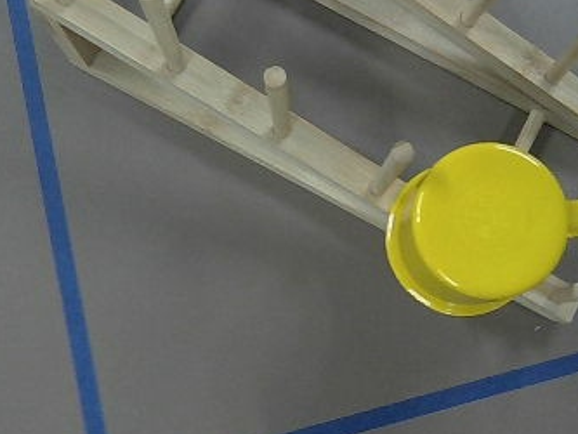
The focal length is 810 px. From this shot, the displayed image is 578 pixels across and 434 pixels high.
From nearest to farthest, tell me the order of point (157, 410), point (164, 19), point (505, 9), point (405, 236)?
point (164, 19), point (405, 236), point (157, 410), point (505, 9)

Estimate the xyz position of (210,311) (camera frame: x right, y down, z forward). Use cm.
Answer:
(-4.2, 5.1, 43.9)

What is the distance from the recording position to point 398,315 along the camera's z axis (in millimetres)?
439

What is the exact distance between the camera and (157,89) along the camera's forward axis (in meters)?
0.443

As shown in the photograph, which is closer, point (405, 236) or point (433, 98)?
point (405, 236)

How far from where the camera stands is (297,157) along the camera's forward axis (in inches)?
15.35

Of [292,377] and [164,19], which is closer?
[164,19]

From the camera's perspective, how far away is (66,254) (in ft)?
1.454

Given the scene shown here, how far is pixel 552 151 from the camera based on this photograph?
0.454 metres

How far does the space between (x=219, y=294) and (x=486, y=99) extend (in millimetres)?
188

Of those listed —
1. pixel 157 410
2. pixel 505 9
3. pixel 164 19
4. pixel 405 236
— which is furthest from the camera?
pixel 505 9

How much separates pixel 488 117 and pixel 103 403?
0.263 m

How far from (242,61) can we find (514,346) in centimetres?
22.1

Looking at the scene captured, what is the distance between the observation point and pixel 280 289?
1.445 feet

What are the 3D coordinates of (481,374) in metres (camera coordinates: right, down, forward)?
(0.104, 0.085, 0.434)

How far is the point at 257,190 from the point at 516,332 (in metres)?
0.162

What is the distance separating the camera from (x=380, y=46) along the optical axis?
463mm

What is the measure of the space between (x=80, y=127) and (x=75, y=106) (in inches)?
0.49

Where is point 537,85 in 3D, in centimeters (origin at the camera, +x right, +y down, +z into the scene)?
(13.2, -7.0, 42.1)

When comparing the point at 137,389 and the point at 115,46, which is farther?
the point at 137,389

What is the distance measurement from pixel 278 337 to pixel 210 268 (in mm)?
52

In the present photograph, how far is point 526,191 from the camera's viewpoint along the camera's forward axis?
33.4 cm

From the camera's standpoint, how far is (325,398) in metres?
0.432
